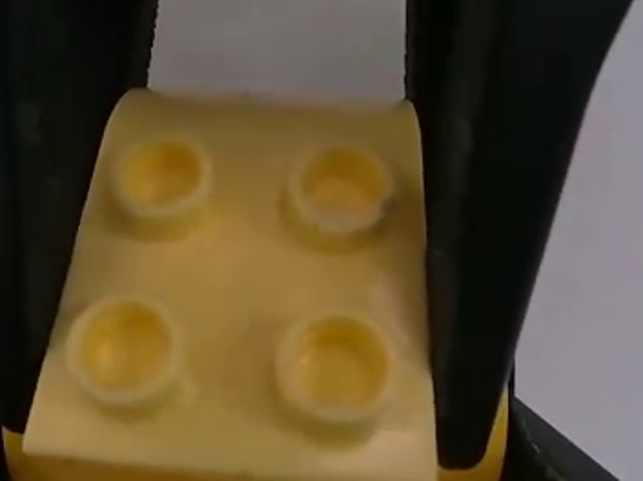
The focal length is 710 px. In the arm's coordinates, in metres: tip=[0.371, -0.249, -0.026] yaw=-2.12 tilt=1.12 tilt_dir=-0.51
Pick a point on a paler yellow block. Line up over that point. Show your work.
Paler yellow block: pixel (237, 367)
Where the gripper would land: (243, 436)
Offset right in the picture ≈ 0.003 m
Offset up in the picture ≈ -0.006 m, after correcting for the viewing angle (in raw pixels, the point is above the landing spot)
Picture right, in the arm's axes = (cos(yaw), sin(yaw)) = (cos(-2.12), sin(-2.12)) = (-0.522, -0.853)
Picture up, in the arm's axes = (-sin(yaw), cos(yaw)) = (0.853, -0.522)
Move = offset right × picture right + offset up × picture up = 0.003 × (-0.522, -0.853) + (-0.006) × (0.853, -0.522) = (-0.007, 0.001) m
Goal = tip + move = (0.371, -0.249) + (-0.007, 0.001) = (0.364, -0.248) m
Length of the move = √((-0.007)² + 0.001²) = 0.007 m
Already lined up (within 0.02 m)? 0.007 < 0.02, so yes
